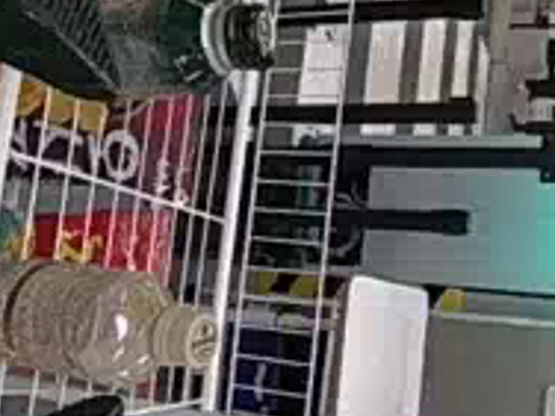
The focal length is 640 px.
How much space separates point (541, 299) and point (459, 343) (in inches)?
12.67

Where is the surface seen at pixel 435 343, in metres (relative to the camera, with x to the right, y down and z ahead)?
(0.558, 0.479, 2.184)

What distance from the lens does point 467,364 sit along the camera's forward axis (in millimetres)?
2105

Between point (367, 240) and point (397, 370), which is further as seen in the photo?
point (367, 240)

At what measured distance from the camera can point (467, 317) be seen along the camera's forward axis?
6.064 ft

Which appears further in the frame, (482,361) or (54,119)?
(482,361)

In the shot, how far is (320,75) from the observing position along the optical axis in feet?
7.992

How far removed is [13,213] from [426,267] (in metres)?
1.824

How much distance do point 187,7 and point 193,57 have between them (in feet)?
0.092

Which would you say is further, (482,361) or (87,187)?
(482,361)

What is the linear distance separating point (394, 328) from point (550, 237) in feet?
2.970

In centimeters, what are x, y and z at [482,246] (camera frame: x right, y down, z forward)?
(72.0, 13.4, 216.9)

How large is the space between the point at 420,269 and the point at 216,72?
1.980 metres

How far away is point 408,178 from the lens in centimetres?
239.4

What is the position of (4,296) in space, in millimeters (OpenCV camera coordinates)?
(-152, 51, 384)

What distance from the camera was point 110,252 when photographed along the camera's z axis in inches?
25.24

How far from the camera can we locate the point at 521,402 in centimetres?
198.3

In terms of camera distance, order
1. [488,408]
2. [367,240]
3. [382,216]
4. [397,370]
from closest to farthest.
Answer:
[397,370] → [382,216] → [488,408] → [367,240]

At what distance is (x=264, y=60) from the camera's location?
38.9 cm

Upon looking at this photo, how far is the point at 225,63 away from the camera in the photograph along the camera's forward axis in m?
0.388

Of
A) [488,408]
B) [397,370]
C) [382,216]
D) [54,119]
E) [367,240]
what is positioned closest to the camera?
[54,119]

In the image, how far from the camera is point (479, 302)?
2128 millimetres

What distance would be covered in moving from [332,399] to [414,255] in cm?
116.9
